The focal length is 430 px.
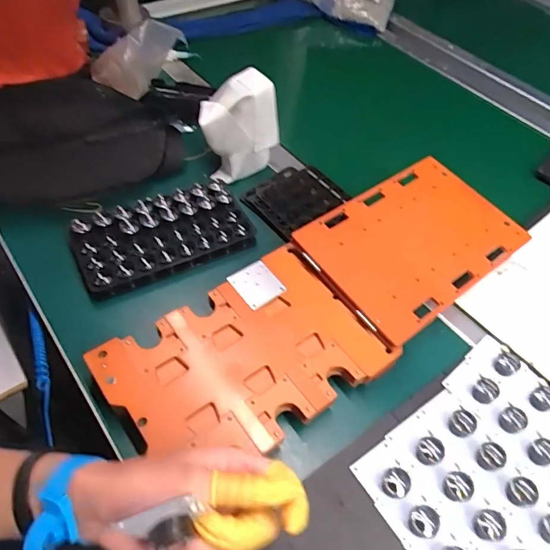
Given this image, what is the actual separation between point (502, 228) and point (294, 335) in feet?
0.91

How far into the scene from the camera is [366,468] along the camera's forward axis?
0.38 m

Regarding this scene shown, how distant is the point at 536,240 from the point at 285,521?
481 millimetres

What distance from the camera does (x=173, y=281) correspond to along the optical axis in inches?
19.23

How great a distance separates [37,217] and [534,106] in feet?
2.96

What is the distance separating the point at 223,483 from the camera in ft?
0.86

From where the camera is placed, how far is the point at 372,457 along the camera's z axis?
1.258 feet

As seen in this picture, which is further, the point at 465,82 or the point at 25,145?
the point at 465,82

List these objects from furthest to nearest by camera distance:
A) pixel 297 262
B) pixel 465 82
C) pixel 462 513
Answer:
pixel 465 82 → pixel 297 262 → pixel 462 513

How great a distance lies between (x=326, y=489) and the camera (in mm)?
368

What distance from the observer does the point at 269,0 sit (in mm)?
940

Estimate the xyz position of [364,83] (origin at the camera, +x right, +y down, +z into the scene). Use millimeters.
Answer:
(207, -441, 994)

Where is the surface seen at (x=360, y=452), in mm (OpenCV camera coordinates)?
(76, 159, 387)

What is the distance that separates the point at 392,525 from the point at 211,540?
17.5 cm

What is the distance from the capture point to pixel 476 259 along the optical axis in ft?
1.55

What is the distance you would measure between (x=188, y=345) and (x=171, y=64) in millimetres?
561

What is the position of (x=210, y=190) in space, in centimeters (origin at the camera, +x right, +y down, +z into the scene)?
(-7.9, -10.4, 53.0)

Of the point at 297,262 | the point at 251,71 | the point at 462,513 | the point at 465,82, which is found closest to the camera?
the point at 462,513

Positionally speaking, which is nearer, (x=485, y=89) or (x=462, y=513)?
(x=462, y=513)

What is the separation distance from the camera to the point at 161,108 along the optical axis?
64.6 centimetres

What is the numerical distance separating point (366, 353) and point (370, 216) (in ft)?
0.53

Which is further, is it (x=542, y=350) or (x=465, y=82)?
(x=465, y=82)

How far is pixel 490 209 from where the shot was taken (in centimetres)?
50.4
